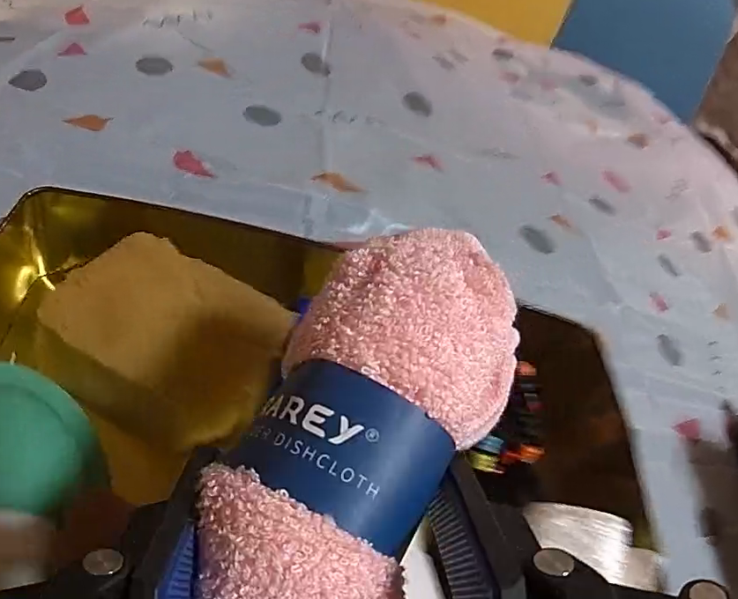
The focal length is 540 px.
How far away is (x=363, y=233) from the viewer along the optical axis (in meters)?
0.313

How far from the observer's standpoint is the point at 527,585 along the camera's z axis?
73mm

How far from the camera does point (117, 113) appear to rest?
0.314 metres

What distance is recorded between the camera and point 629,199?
21.78 inches

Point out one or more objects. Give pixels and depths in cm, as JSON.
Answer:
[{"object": "gold-lined box", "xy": [21, 245], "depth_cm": 19.0}, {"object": "banded pink dishcloth", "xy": [365, 457], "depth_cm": 9.6}]

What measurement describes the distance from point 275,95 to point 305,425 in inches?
13.83

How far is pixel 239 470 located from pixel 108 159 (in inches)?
10.01

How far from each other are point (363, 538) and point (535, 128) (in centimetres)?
58.4

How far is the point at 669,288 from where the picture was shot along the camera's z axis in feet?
1.502

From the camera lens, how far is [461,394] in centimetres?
10.9

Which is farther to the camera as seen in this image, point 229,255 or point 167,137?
point 167,137

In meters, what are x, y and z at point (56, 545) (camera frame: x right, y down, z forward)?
(-0.091, 0.073, 0.128)

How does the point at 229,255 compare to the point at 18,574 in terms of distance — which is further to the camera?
the point at 229,255

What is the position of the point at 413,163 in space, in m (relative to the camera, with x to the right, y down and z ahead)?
(0.034, -0.103, 0.400)

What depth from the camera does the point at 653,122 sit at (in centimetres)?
67.5

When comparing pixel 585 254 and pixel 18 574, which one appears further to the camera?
pixel 585 254

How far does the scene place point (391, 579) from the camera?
91 mm

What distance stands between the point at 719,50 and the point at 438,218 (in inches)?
38.00
